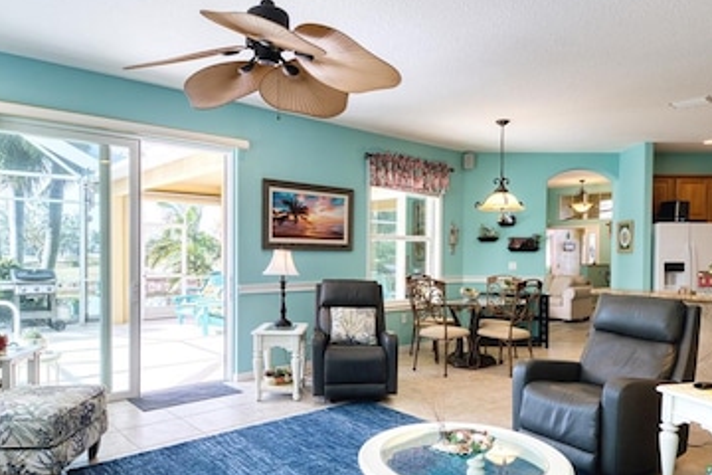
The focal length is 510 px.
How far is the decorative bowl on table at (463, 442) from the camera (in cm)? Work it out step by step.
Edges: (437, 437), (493, 446)
Physical span ≈ 23.0 cm
Apparent span = √((493 − 437)² + (446 − 437)²) = 57 px
Distance from the camera = focal length × physical span / apparent span = 510 × 23.0 / 57 = 205.8 cm
